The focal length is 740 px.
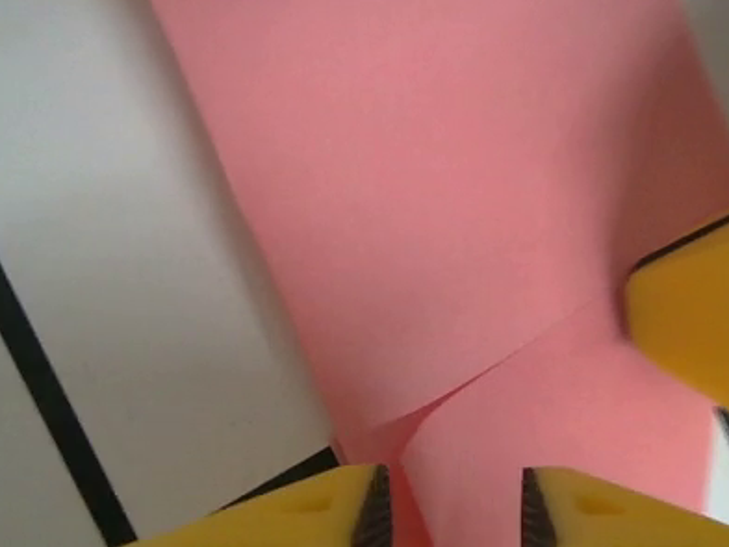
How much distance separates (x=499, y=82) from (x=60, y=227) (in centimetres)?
7.5

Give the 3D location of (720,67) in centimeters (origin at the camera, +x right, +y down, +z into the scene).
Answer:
(7.3, -4.2, 14.0)

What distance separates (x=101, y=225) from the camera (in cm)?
11.0

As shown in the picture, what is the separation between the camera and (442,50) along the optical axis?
125 millimetres

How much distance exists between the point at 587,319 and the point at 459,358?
0.084 ft

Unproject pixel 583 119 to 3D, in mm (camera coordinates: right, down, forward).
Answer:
(41, -29, 132)

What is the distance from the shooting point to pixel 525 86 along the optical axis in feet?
0.423

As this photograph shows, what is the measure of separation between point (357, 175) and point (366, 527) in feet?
0.182

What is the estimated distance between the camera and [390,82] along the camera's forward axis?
0.402ft

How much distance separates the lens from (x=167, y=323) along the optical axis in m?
0.112

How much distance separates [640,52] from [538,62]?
2.3 cm

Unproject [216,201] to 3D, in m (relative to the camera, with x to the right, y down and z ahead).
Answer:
(-0.022, -0.011, 0.114)

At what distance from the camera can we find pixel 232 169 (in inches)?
4.54

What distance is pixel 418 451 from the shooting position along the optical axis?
0.393ft

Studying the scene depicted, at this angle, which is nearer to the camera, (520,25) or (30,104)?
(30,104)

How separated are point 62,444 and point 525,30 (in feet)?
0.330

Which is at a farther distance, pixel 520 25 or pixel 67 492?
pixel 520 25

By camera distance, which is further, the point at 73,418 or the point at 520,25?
the point at 520,25

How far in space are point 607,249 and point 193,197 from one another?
0.073 m

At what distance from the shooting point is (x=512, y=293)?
0.126 meters

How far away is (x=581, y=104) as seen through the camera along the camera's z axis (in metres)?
0.132
